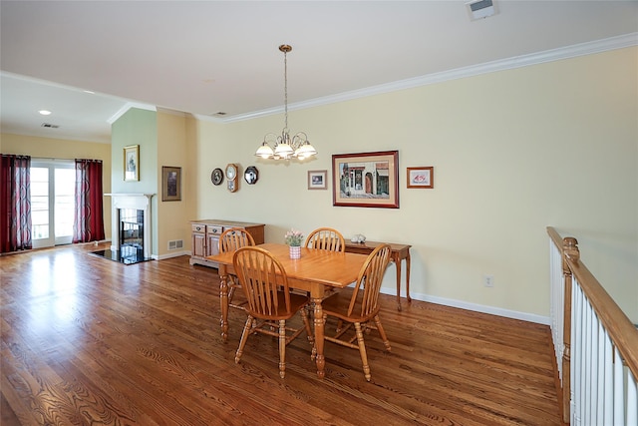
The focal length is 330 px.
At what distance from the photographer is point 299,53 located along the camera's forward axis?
3139 millimetres

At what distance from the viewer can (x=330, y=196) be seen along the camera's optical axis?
4680 mm

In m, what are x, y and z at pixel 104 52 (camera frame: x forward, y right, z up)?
(3.08, -2.00, 1.50)

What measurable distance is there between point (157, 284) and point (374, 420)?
12.5 feet

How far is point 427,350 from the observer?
109 inches

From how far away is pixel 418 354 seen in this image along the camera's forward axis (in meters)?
2.71

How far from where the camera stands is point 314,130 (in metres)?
4.77

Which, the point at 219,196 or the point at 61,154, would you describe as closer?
the point at 219,196

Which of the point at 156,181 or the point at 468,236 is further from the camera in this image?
the point at 156,181

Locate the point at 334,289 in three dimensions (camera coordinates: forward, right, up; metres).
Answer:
(2.70, 0.13, -0.63)

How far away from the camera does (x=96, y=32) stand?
271 centimetres

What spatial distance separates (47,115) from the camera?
6.26 m

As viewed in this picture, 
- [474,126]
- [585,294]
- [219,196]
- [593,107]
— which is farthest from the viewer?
[219,196]

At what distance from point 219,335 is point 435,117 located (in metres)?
3.26

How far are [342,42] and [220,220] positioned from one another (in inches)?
159

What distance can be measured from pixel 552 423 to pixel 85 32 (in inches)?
170

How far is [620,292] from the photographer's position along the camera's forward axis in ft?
9.61

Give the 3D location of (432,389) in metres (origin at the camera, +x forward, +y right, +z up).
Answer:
(2.25, 0.77, -1.20)

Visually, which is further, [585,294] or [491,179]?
[491,179]

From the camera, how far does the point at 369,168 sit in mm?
4273

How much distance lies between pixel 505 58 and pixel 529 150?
93 centimetres

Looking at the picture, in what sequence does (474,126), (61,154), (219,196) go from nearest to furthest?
(474,126), (219,196), (61,154)

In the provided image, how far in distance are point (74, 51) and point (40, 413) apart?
9.71 ft
